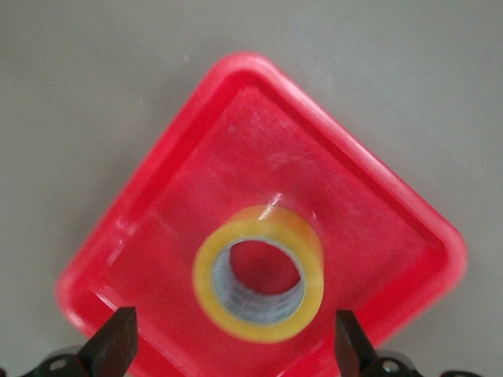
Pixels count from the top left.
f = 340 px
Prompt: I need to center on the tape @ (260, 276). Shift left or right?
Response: right

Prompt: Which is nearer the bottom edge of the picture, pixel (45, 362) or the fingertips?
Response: pixel (45, 362)

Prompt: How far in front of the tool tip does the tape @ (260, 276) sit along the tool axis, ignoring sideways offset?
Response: about 170 mm

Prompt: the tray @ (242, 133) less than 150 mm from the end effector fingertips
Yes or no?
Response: no

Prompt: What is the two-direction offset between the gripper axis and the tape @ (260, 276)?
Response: 12 mm right; 42 mm down

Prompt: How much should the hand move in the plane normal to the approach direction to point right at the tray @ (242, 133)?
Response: 5 mm left; 98 mm up

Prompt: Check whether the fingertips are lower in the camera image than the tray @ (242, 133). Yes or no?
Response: yes

